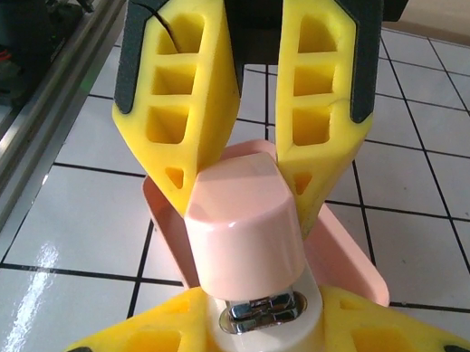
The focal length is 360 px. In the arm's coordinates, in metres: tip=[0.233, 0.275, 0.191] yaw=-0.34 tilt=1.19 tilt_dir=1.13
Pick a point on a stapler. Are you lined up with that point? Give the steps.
Stapler: at (247, 221)
Spot straight below the gripper: (263, 311)
Offset right in the picture ≈ -0.011 m
Offset up in the picture ≈ 0.005 m
Picture right, in the arm's axes = (cos(yaw), sin(yaw)) = (cos(-0.34), sin(-0.34)) = (0.943, -0.333)
Picture up, in the arm's axes = (-sin(yaw), cos(yaw)) = (0.333, 0.943)
Move = offset right × picture right + offset up × picture up = -0.011 × (0.943, -0.333) + 0.005 × (0.333, 0.943) = (-0.009, 0.008) m
Target = tip + move = (0.233, 0.275) + (-0.009, 0.008) = (0.224, 0.283) m
Distance to move = √((-0.009)² + 0.008²) = 0.012 m
Lined up (within 0.02 m)? 0.012 < 0.02, so yes
